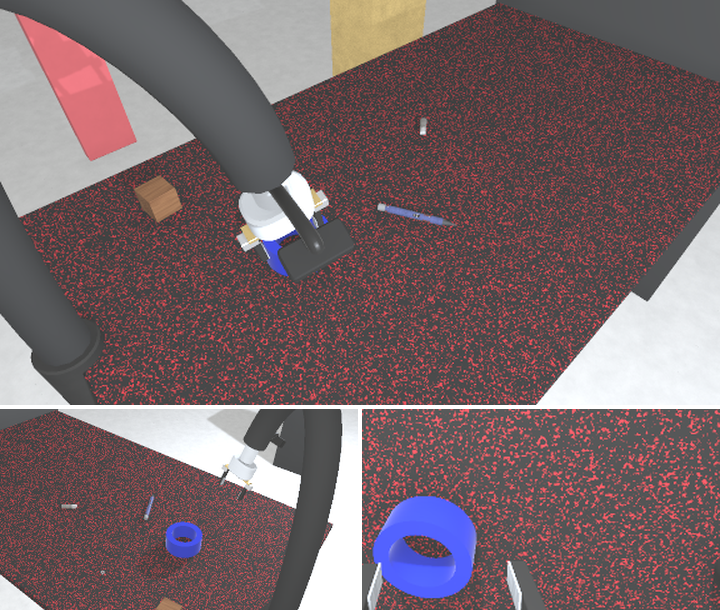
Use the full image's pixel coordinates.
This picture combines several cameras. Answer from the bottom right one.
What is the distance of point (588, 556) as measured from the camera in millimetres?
416

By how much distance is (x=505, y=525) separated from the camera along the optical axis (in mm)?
385

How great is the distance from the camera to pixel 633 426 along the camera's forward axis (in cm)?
32.9

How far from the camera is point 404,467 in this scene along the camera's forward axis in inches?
13.06

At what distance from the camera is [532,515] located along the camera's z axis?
14.90 inches

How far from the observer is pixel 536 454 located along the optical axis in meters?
0.337

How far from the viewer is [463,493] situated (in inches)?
14.00
